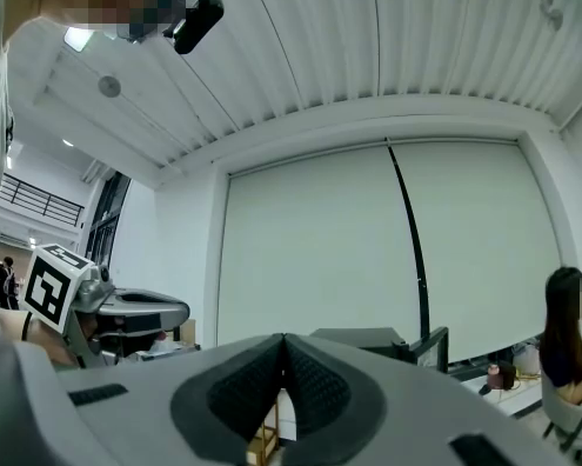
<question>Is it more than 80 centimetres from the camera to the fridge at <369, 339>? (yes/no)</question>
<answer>No</answer>
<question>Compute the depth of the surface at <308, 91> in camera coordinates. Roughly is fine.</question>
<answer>Its depth is about 150 centimetres.</answer>
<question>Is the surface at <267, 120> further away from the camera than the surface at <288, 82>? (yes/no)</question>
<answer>Yes</answer>
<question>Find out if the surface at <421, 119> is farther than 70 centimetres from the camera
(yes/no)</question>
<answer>Yes</answer>
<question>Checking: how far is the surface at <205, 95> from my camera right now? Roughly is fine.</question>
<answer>It's about 145 centimetres away.</answer>
